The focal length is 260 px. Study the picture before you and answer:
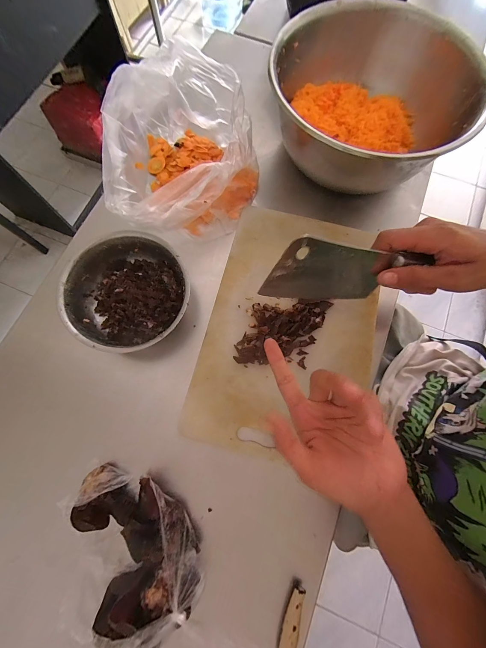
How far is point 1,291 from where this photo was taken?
1.172 meters

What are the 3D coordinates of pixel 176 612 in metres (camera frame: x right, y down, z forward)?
(-0.065, 0.282, 0.250)

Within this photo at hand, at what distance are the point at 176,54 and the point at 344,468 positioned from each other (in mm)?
545

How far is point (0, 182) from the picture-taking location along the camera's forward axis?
3.441 ft

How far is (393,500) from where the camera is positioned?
0.691 feet

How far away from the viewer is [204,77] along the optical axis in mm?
375

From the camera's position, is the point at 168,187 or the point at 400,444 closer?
the point at 168,187

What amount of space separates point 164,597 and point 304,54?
72.4 centimetres

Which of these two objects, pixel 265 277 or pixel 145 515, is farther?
pixel 265 277

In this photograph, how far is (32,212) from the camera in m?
1.182

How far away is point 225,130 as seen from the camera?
1.370 feet

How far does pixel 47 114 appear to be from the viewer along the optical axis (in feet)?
3.736

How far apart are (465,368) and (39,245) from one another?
5.122 ft

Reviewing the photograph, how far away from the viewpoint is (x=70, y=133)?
1207 mm

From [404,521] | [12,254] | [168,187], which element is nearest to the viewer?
[404,521]

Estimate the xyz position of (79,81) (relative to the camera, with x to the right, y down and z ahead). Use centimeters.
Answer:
(-74.8, -111.3, 117.4)

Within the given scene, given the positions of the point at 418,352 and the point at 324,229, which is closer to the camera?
the point at 324,229

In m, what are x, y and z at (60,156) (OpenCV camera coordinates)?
(-0.912, -0.839, 1.283)

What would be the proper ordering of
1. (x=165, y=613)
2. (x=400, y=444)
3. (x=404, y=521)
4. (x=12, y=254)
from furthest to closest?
(x=12, y=254) > (x=400, y=444) > (x=165, y=613) > (x=404, y=521)

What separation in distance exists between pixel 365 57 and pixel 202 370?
545 mm

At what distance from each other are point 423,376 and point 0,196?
5.451 feet

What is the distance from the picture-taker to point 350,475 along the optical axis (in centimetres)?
21.2

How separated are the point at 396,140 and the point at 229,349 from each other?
443 mm
